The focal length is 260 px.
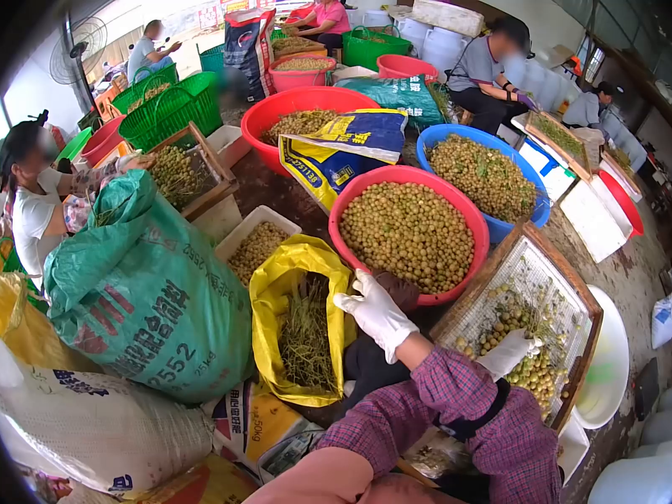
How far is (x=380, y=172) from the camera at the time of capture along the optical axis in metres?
0.761

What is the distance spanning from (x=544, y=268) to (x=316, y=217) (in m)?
0.792

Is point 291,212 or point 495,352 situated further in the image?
point 291,212

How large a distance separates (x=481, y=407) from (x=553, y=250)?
551 mm

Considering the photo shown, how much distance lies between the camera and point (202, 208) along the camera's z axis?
0.620 m

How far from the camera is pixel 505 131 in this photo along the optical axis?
0.919 metres

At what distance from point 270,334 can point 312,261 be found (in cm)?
21.3

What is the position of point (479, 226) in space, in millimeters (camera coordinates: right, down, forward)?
(410, -77, 656)

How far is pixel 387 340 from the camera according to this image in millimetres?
280

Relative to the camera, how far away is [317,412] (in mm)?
652

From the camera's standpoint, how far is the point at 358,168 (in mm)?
861

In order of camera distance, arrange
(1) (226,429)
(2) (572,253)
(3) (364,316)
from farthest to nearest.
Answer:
(2) (572,253) → (1) (226,429) → (3) (364,316)

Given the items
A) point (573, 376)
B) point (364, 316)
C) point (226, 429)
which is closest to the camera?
point (364, 316)

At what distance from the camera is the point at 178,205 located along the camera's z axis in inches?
25.03

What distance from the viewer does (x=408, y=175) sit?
772 mm

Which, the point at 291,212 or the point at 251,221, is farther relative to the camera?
the point at 291,212

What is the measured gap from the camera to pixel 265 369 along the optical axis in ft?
1.584

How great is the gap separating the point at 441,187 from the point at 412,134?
1.876 ft

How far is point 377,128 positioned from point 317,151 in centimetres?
25.4

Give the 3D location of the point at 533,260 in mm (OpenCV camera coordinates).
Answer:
(522, 16, 535)

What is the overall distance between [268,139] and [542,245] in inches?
44.20

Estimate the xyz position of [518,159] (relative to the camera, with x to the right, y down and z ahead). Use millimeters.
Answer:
(715, -383, 787)

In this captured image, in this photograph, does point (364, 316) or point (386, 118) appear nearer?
point (364, 316)
